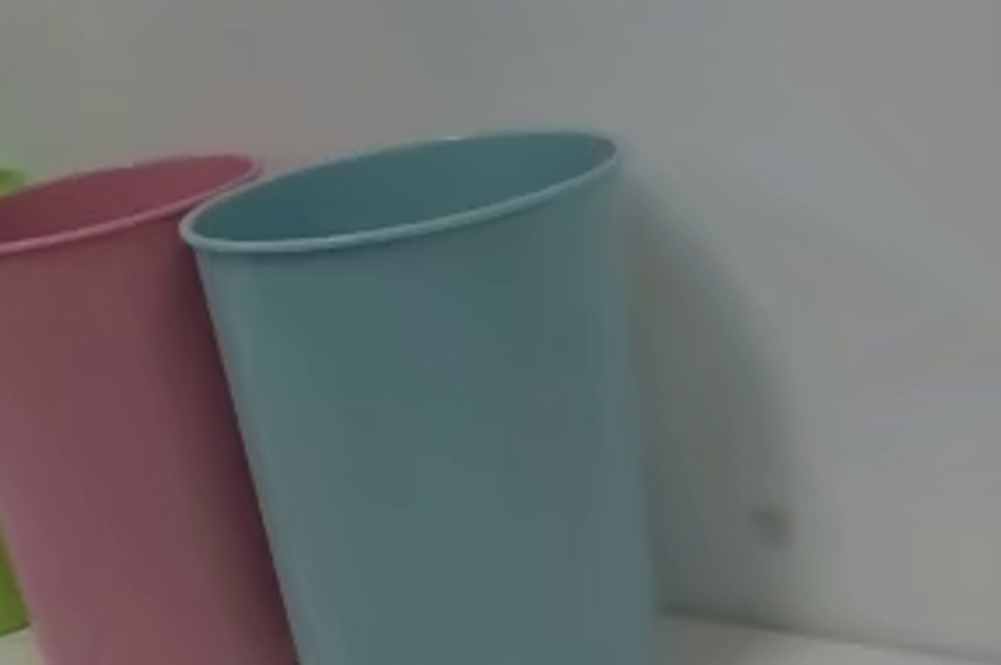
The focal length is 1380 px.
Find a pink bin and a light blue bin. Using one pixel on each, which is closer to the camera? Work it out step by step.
Pink bin: pixel (85, 372), depth: about 55.8 cm
Light blue bin: pixel (442, 435), depth: about 46.5 cm
Compare the depths: 46.5 < 55.8
Closer: light blue bin
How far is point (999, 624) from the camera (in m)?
0.54
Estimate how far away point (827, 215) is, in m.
0.51
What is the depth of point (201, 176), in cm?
66.0
